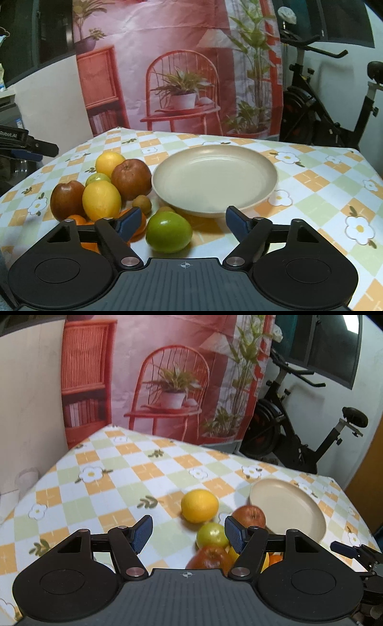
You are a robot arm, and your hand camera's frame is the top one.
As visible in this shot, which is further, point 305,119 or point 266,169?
point 305,119

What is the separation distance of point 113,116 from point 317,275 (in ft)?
3.18

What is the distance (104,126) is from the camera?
0.87 meters

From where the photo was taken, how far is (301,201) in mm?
216

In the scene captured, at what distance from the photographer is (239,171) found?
0.983ft

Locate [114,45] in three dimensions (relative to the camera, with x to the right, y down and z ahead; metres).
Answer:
(-0.344, -0.610, 0.691)

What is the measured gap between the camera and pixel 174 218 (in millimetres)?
174

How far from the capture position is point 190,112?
96.8cm

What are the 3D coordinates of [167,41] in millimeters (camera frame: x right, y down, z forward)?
(-83, -648, 750)

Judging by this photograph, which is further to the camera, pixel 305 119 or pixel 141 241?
pixel 305 119

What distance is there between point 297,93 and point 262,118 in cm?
33.6

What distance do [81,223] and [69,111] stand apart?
1.15m

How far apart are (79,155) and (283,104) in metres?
1.34

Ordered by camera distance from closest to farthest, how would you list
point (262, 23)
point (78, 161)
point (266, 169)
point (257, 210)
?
point (257, 210), point (266, 169), point (78, 161), point (262, 23)

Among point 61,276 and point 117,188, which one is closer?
point 61,276

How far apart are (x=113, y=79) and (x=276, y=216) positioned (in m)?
0.90

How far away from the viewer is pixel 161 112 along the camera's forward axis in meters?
0.93

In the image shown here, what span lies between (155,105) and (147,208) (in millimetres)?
779

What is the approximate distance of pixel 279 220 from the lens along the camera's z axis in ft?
0.64

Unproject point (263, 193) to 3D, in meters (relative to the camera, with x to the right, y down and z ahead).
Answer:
(0.111, 0.036, 0.229)

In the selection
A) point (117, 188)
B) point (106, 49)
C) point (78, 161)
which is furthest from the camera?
point (106, 49)

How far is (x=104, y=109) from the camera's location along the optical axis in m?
0.83

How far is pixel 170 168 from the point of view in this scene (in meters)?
0.32
